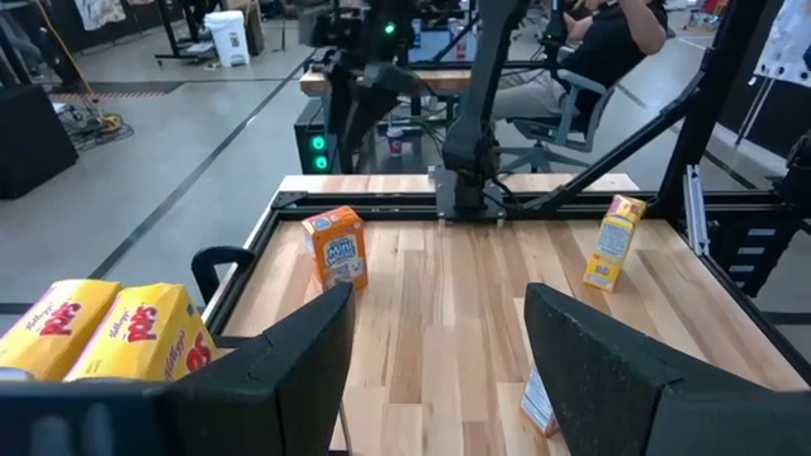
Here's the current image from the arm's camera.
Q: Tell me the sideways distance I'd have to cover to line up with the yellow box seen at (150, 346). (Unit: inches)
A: left by 5.6
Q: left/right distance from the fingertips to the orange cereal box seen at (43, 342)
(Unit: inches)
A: left by 7.7
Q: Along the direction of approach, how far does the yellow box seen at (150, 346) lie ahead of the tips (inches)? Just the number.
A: 3.0
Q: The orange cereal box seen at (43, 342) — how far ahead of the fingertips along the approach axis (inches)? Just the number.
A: 3.1
